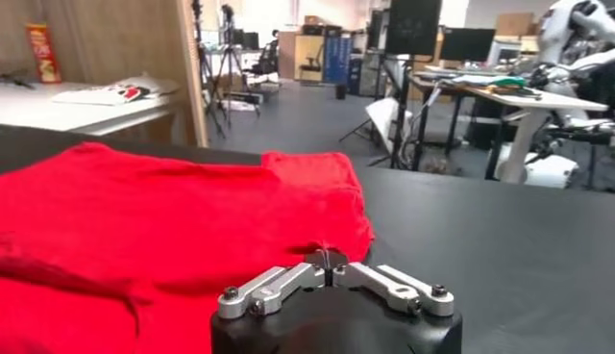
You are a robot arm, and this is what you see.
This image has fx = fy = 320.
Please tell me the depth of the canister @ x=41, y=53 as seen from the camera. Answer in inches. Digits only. 46.8
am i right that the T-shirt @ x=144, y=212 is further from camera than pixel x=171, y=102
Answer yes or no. no
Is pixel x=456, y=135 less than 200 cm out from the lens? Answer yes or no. no
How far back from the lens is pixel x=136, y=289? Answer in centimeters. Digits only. 25.0
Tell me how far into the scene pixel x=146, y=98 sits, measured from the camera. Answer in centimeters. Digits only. 101.1
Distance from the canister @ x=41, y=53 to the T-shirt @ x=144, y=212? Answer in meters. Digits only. 1.283
